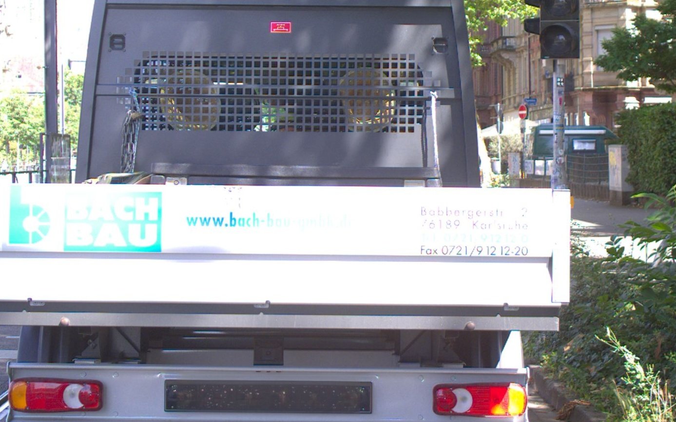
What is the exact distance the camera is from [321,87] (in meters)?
8.09

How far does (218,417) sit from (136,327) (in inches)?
22.6

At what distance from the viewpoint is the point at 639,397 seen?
9.23m

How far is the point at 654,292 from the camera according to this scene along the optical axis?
1046 cm

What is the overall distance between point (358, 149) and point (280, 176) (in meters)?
0.54

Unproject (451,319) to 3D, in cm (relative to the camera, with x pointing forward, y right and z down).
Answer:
(576, 39, 37)

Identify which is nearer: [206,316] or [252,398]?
[206,316]

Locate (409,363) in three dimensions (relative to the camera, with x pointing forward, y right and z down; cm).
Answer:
(692, 29, 63)

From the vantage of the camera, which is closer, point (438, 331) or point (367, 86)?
point (438, 331)

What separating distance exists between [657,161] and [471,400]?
35054 mm

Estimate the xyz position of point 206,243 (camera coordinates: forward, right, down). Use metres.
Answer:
(5.72, -0.45, 0.11)

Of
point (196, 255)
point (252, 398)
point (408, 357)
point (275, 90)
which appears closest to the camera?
point (196, 255)

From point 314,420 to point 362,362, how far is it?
78 cm

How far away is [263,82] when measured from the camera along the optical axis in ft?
26.3

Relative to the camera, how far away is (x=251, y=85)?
8136mm

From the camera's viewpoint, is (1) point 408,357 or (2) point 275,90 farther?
(2) point 275,90

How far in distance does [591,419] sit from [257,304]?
4.03 m

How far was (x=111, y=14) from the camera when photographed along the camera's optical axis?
26.3 ft

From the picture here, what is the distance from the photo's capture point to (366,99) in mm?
8116

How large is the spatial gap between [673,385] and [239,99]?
9.95 ft

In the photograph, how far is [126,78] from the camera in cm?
812

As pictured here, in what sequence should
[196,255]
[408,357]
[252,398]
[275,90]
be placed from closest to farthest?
1. [196,255]
2. [252,398]
3. [408,357]
4. [275,90]

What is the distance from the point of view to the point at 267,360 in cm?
694
